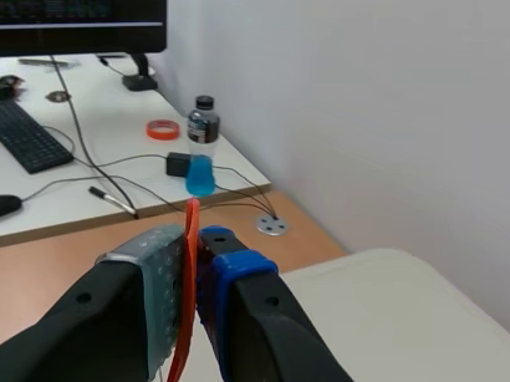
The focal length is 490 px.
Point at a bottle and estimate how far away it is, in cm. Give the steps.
Pixel: (203, 121)
Endpoints: (202, 196), (204, 96)
Apparent size = √((204 − 202)² + (196 − 96)²) = 100 px
Real size ≈ 22.4 cm
Distance from the camera = focal length × real size / apparent size = 490 × 22.4 / 100 = 109.8 cm
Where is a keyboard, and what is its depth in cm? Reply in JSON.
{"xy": [35, 148], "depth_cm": 118.3}
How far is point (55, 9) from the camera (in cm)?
121.8
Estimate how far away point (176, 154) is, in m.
1.150
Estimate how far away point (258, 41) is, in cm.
111.5
